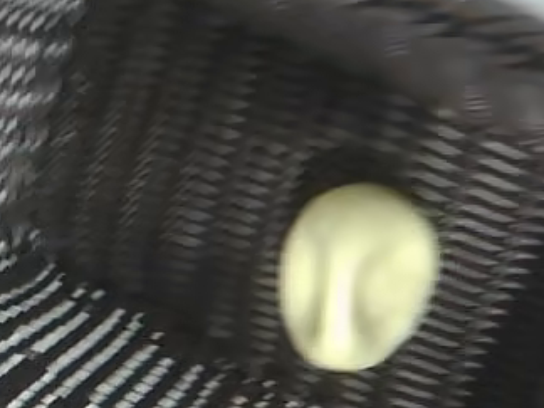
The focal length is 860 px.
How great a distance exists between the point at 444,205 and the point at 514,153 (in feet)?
0.10

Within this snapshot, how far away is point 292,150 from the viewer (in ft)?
1.06

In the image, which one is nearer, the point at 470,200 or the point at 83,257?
the point at 470,200

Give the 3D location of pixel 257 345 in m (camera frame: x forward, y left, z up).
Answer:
(0.344, 0.006, -0.058)

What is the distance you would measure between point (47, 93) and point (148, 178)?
57 millimetres

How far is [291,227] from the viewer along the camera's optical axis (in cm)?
33.3

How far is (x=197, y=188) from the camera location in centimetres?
34.1

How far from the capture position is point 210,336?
13.83 inches

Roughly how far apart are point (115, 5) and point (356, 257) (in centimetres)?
14.4

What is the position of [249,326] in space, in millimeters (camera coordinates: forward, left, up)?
(345, 9, -51)

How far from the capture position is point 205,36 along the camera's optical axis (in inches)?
13.14

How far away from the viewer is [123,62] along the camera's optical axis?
1.156ft

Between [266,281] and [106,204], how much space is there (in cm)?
7.8

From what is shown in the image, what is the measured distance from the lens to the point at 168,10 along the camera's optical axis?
337 mm

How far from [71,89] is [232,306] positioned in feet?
0.38

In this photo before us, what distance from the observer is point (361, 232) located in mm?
310

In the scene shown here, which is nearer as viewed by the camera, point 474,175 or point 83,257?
point 474,175

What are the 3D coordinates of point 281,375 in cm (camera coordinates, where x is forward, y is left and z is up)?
(34.1, -0.4, -7.0)

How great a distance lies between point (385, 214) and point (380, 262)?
0.02 metres

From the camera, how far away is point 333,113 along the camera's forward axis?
0.32m
